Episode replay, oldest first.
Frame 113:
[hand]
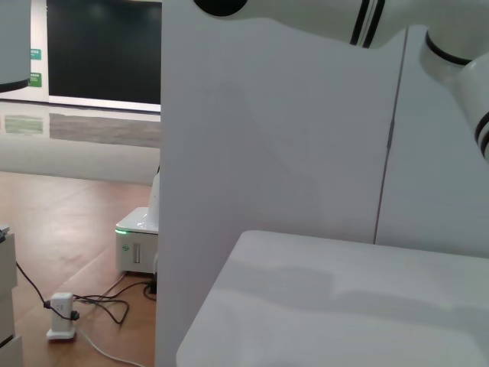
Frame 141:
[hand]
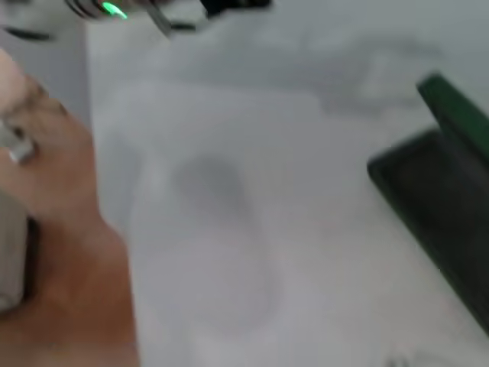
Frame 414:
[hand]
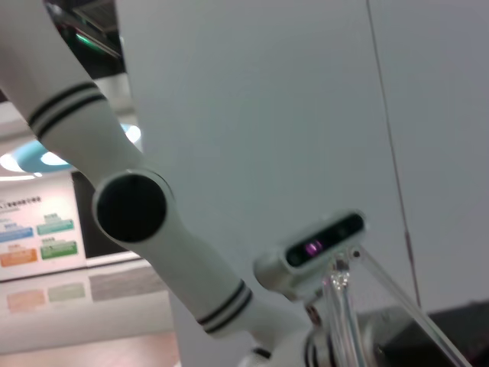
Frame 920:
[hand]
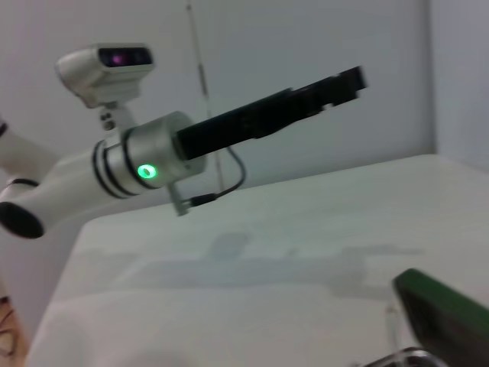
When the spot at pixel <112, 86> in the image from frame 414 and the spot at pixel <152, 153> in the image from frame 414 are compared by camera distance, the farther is the spot at pixel <112, 86> in the image from frame 414.
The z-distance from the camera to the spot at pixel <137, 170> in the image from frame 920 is 0.39 meters.
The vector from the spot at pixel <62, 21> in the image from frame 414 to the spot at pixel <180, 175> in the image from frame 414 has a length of 3.59 meters.
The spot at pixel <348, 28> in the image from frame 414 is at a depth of 0.68 meters.
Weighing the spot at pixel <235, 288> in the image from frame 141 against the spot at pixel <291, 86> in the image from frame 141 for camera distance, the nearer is the spot at pixel <235, 288> in the image from frame 141.
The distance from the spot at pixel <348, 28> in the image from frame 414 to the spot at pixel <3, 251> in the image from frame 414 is 5.67 meters.
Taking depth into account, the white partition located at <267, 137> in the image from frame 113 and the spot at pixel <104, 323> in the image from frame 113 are 1.33 meters apart.
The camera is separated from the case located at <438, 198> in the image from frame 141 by 0.33 meters.
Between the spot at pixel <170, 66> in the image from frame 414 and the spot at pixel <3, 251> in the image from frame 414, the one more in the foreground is the spot at pixel <170, 66> in the image from frame 414.
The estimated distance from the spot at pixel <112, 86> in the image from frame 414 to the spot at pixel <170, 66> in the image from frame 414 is 3.53 meters.
